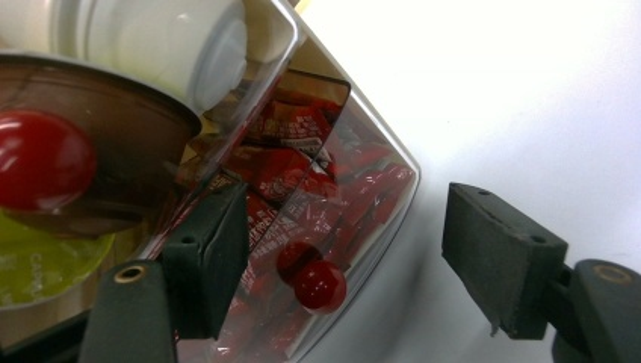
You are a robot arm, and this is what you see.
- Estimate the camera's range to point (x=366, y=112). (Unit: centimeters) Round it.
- 12 cm
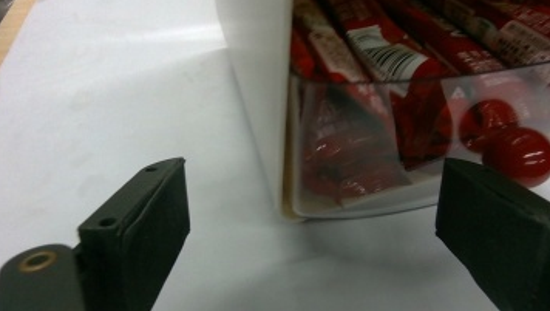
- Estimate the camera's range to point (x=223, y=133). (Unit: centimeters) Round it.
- 18 cm
